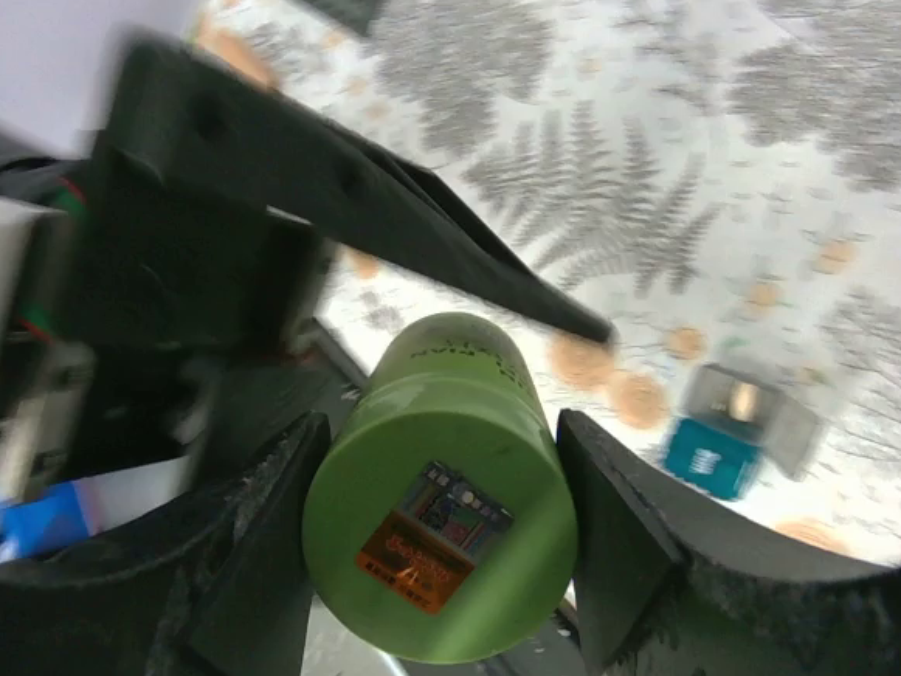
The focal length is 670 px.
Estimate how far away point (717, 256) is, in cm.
33.0
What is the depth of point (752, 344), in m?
0.32
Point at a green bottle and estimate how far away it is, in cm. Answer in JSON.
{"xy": [438, 509], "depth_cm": 11.2}
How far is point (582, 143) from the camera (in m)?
0.37
